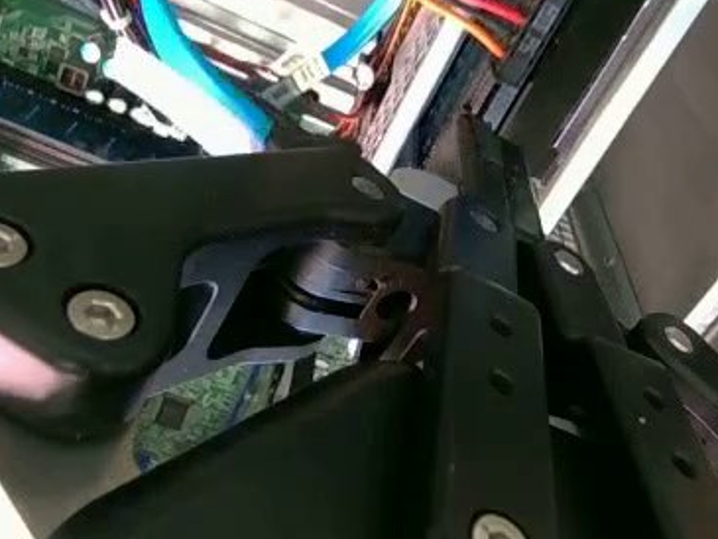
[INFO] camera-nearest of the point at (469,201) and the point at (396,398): the point at (396,398)
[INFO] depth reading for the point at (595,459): 3 inches
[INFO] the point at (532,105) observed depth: 6 inches
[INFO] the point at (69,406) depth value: 3 inches
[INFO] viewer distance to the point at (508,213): 5 inches
